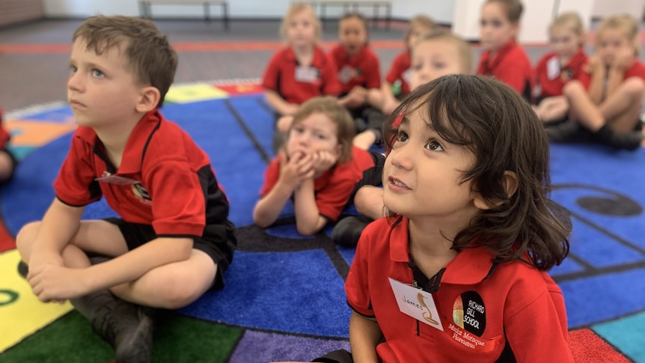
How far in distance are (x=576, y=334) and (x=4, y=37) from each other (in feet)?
18.9

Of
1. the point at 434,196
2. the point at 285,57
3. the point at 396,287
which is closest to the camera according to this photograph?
the point at 434,196

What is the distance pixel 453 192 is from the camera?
1.89 ft

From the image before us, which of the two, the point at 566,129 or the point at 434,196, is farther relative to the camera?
the point at 566,129

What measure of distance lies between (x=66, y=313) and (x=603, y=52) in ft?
8.18

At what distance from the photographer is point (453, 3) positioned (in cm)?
670

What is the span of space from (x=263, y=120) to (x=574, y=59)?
5.49 feet

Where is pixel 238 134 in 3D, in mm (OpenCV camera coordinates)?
(-397, -222, 2281)

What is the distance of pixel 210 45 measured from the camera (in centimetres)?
500

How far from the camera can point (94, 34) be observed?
0.94m

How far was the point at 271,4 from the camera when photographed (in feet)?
23.9

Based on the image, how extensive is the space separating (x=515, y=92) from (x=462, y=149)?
0.11 metres

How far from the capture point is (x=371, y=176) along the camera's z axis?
87 cm

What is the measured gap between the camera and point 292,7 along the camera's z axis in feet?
7.72

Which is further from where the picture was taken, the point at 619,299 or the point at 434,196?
the point at 619,299

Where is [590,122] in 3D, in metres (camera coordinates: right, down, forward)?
(1.27, -0.28, 2.29)

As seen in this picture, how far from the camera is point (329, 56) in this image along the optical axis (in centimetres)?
238

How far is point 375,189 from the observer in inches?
31.6

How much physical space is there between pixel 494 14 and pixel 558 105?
636 millimetres

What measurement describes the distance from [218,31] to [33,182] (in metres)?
4.73

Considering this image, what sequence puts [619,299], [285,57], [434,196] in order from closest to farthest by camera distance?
[434,196]
[619,299]
[285,57]

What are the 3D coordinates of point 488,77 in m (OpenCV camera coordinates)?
(0.21, -0.13, 0.60)

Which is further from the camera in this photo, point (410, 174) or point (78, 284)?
point (78, 284)
